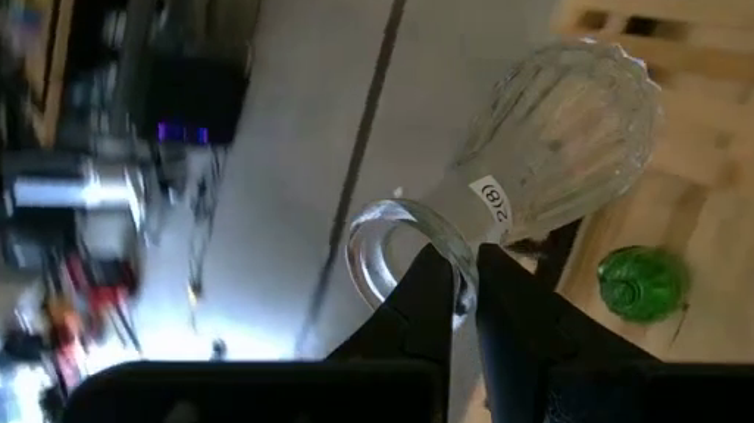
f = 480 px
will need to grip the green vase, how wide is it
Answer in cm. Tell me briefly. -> I'd say 7.0 cm.
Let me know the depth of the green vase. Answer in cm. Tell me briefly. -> 38.3 cm or so.
